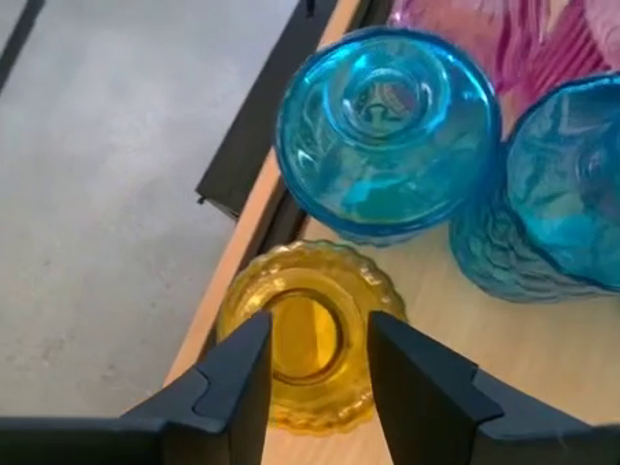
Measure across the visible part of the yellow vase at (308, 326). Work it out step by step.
Real size ≈ 5.1 cm
Edge pixels: (274, 425), (337, 244)
Size in the image = √((337 − 274)² + (425 − 244)²) = 192 px
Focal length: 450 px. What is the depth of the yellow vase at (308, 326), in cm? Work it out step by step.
Distance from the camera = focal length × real size / size in the image = 450 × 5.1 / 192 = 12.0 cm
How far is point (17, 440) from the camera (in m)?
0.035
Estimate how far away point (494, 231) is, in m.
0.142
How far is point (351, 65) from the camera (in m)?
0.126
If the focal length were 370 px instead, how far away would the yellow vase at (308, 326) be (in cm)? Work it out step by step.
Distance from the camera = focal length × real size / size in the image = 370 × 5.1 / 192 = 9.8 cm
